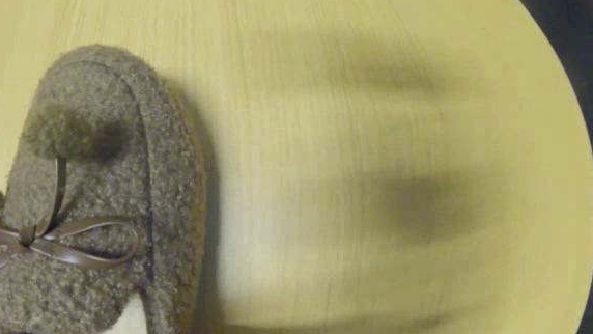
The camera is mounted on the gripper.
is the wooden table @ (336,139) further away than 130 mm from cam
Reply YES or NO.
YES
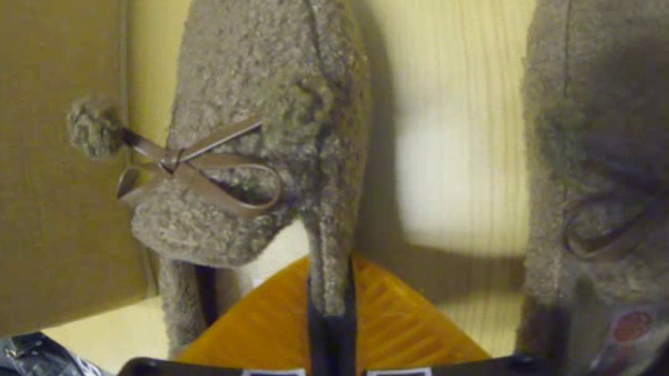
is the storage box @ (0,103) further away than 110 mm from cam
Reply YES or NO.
YES
